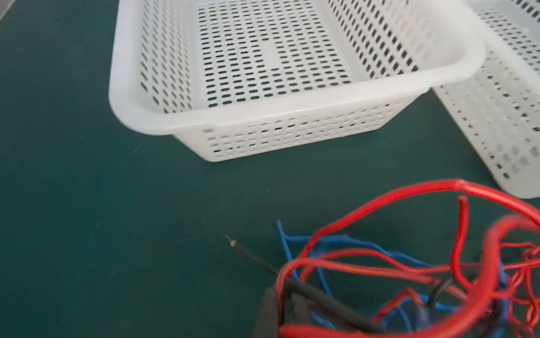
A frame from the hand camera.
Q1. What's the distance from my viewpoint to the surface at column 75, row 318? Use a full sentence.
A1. In this image, the depth of the surface at column 75, row 318 is roughly 0.202 m.

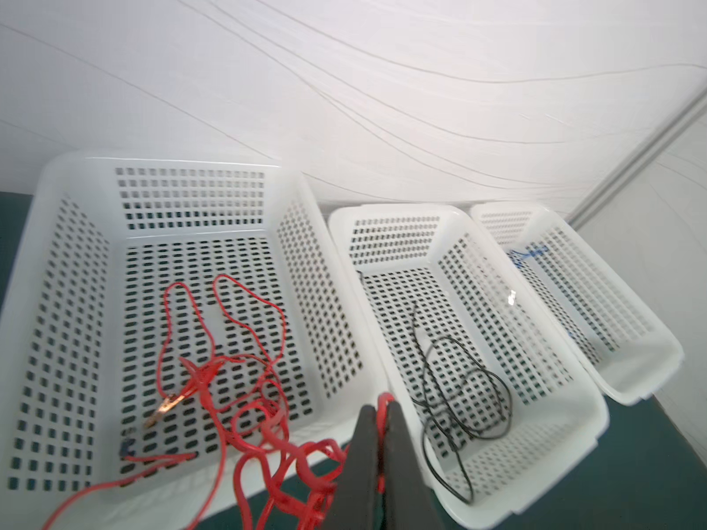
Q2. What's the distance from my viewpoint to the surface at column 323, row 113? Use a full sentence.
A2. In this image, the depth of the surface at column 323, row 113 is roughly 0.405 m.

